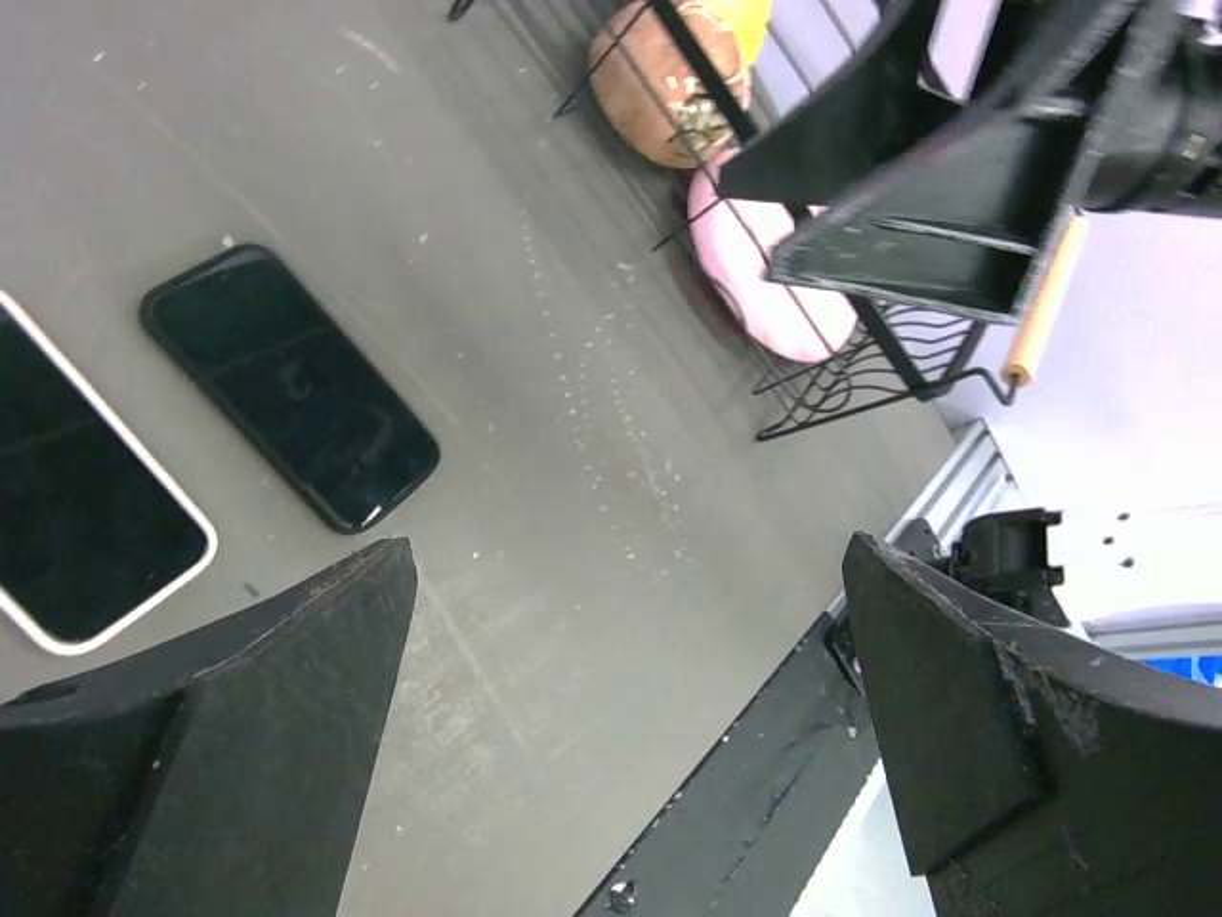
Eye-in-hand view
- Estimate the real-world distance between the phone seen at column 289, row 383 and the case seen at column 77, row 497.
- 10.6 cm
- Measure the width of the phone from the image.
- 7.6 cm
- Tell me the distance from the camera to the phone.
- 37.7 cm
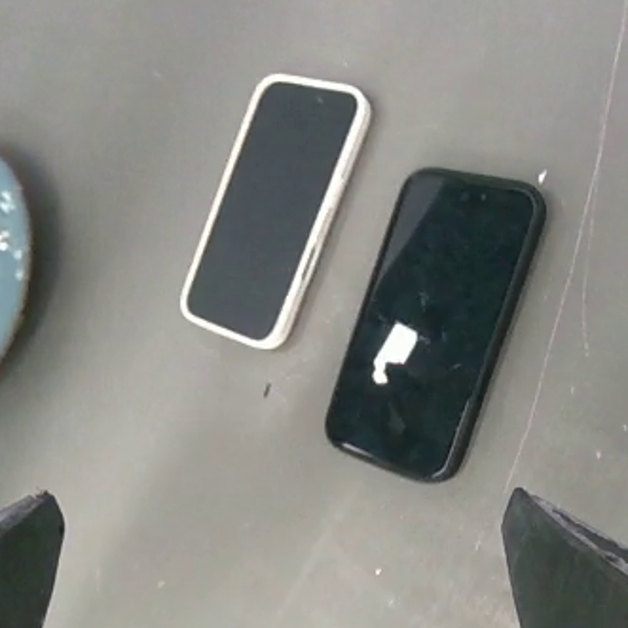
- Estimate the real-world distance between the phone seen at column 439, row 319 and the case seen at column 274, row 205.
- 12.2 cm
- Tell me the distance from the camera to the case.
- 42.2 cm
